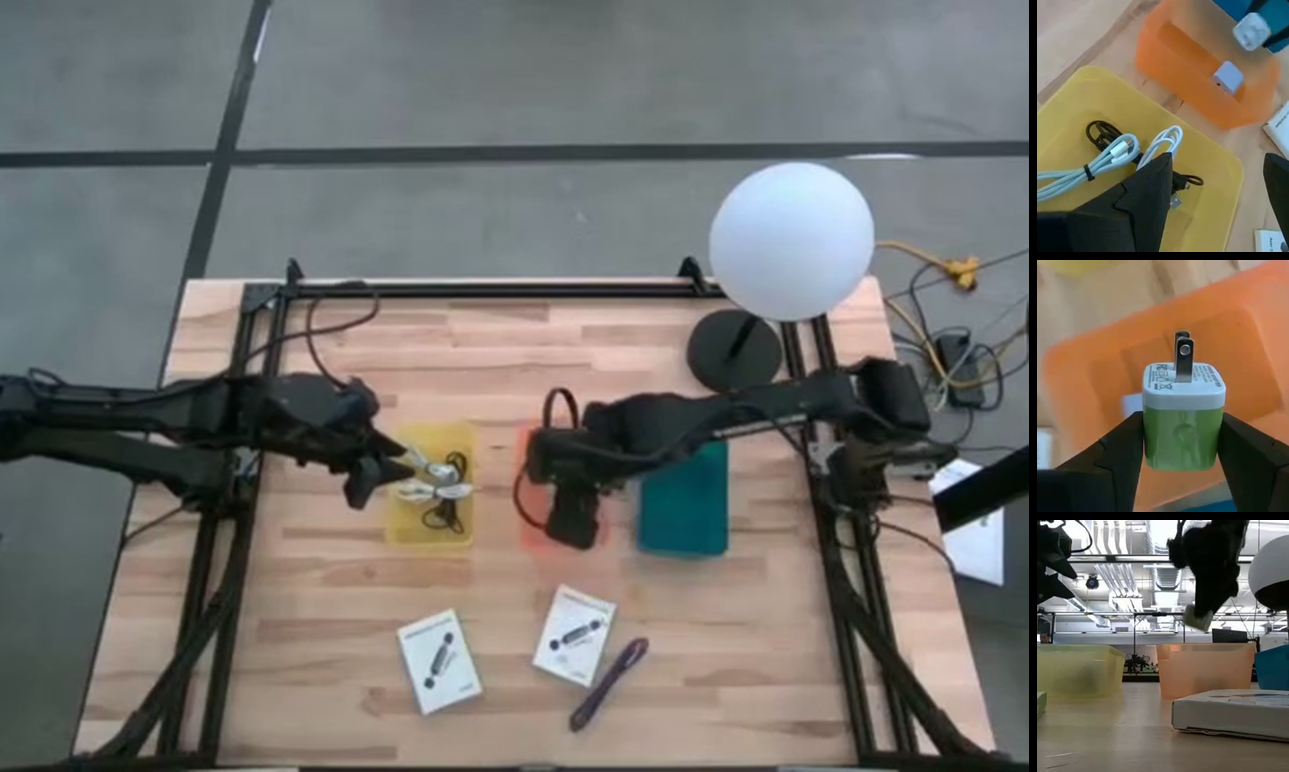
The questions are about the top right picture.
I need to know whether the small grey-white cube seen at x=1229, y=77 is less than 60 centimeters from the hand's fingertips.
yes
